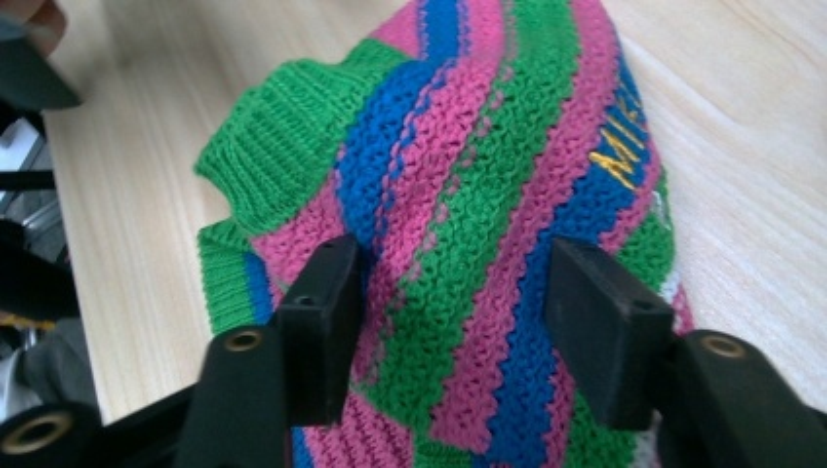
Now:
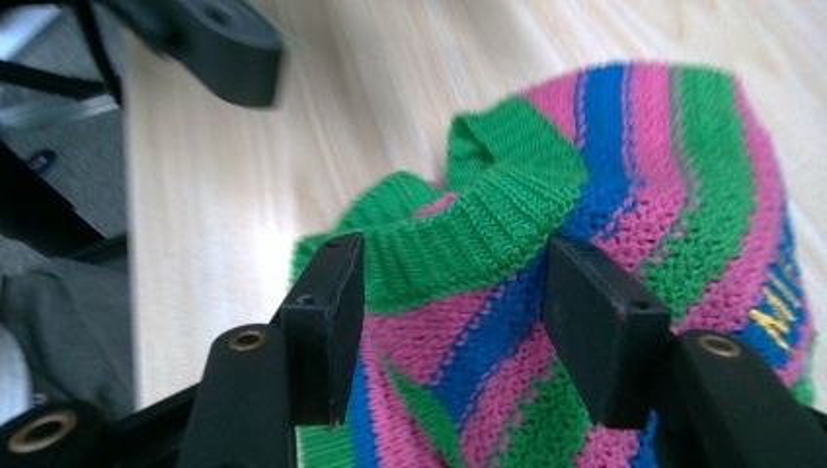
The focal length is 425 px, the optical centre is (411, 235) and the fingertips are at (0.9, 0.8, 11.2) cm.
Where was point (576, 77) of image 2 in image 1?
[418, 2]
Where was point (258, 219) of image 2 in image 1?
[174, 227]
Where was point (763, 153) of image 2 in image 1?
[591, 13]
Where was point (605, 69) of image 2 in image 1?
out of view
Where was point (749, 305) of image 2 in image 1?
[589, 147]
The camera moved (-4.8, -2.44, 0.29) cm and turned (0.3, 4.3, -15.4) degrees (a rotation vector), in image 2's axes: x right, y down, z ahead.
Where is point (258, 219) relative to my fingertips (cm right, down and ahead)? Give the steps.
In image 1: (174, 227)
Lens distortion: small
Corrected for the turn = (174, 227) rotated by (-0.3, -4.3, 15.4) degrees = (142, 159)
Shift in x = 142 - 258 = -116 px
Pixels from centre = 142 - 411 = -269 px
Depth = (focal length * move right - pixels from centre * move ahead) / shift = (425 * (-4.8) - (-269) * 0.29) / (-116) = (-2040 - (-78.01)) / (-116) = -1961.99 / (-116) = 16.9 cm
Right of the camera = (x - centre x) * depth / focal length = (258 - 411) * 16.9 / 425 = -6.1 cm
Down from the camera = (y - centre y) * depth / focal length = (219 - 235) * 16.9 / 425 = -0.6 cm
Offset = (right, down, depth) - fingertips = (-6.1, -0.6, 16.9) - (0.9, 0.8, 11.2) = (-7.0, -1.4, 5.7) cm
Between the fingers? no
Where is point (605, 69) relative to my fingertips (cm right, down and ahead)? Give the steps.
In image 1: out of view, so can't triangulate
Depth by eye ≈ 14.3 cm
Right of the camera = (x - centre x) * depth / focal length = (605 - 411) * 14.3 / 425 = 6.5 cm
Down from the camera = (y - centre y) * depth / focal length = (69 - 235) * 14.3 / 425 = -5.6 cm
Offset = (right, down, depth) - fingertips = (6.5, -5.6, 14.3) - (0.9, 0.8, 11.2) = (5.6, -6.4, 3.1) cm
Between the fingers? no
